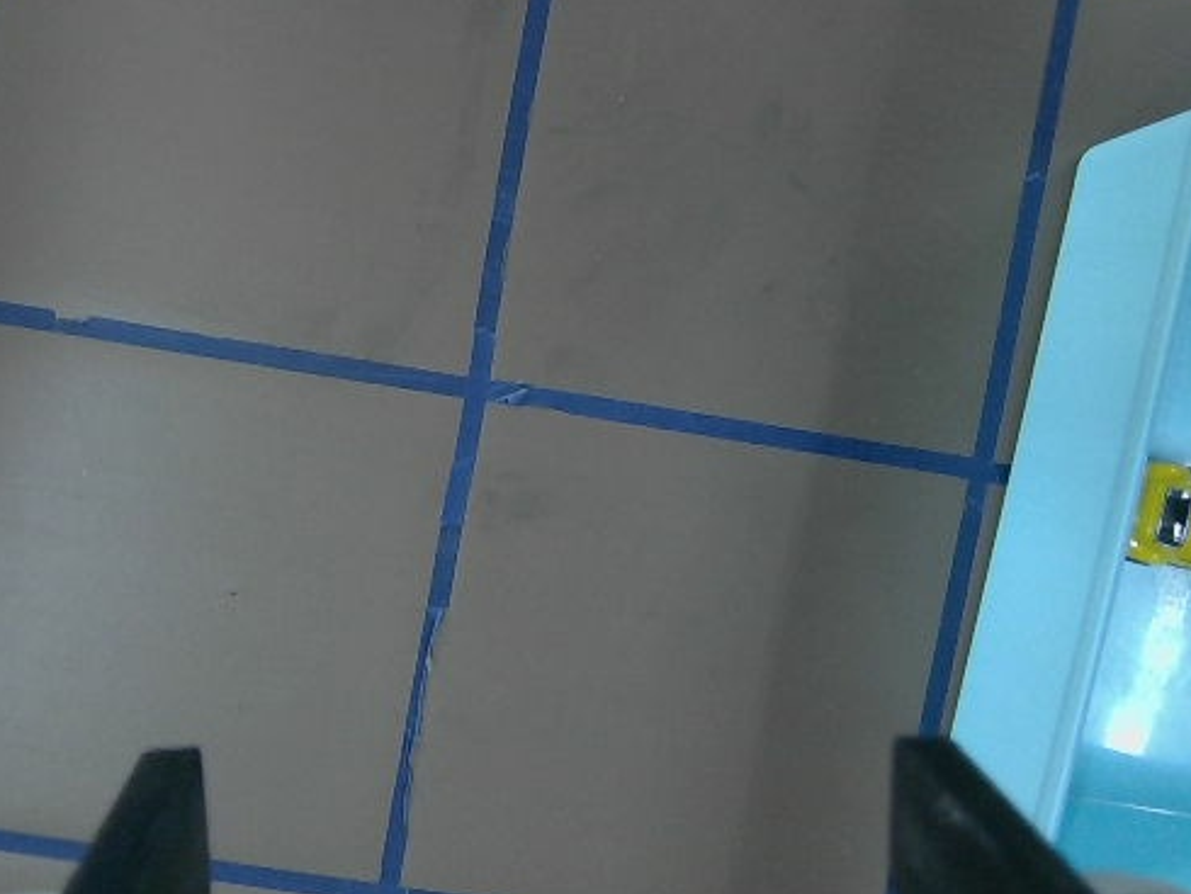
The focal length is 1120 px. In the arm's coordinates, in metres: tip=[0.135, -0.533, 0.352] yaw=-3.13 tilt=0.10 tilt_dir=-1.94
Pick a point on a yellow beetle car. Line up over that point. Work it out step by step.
Yellow beetle car: pixel (1184, 511)
Going straight down, the gripper lands at: (459, 484)
Gap right in the image ≈ 0.317 m
Gap up in the image ≈ -0.015 m
Image right, in the arm's axes = (cos(yaw), sin(yaw)) = (cos(-3.13), sin(-3.13)) = (-1.000, -0.012)
Image up, in the arm's axes = (-sin(yaw), cos(yaw)) = (0.012, -1.000)
Move = gap right × image right + gap up × image up = 0.317 × (-1.000, -0.012) + (-0.015) × (0.012, -1.000) = (-0.317, 0.011) m
Target = tip + move = (0.135, -0.533) + (-0.317, 0.011) = (-0.182, -0.522) m
Length of the move = √((-0.317)² + 0.011²) = 0.317 m
Lined up before the move (within 0.02 m)? 0.317 ≥ 0.02, so no
